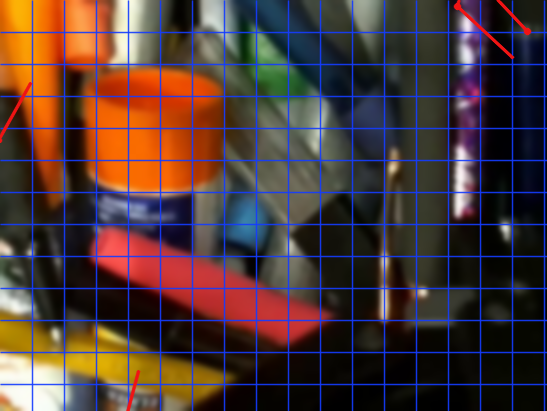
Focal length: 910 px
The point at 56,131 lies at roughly 17.6cm from the camera.
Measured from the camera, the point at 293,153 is 18.9cm away.
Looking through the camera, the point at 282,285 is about 20.0cm away.
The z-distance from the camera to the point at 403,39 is 18.1cm.
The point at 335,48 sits 18.3cm from the camera.
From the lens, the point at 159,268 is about 17.7cm away.
